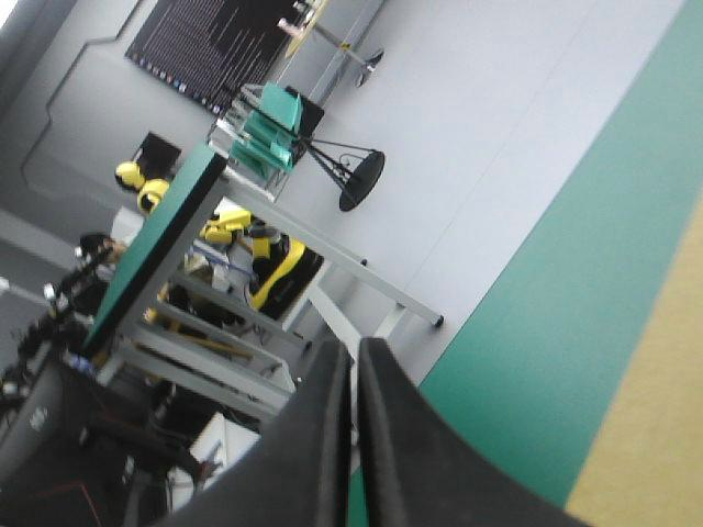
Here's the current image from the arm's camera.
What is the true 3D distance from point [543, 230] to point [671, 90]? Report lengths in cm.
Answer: 20.7 centimetres
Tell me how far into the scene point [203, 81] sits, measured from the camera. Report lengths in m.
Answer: 5.271 metres
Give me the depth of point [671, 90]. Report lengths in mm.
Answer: 618 millimetres
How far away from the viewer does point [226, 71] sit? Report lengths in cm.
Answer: 528.5 centimetres
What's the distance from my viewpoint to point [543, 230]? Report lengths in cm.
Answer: 64.9 centimetres
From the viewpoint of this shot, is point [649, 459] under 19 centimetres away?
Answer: no
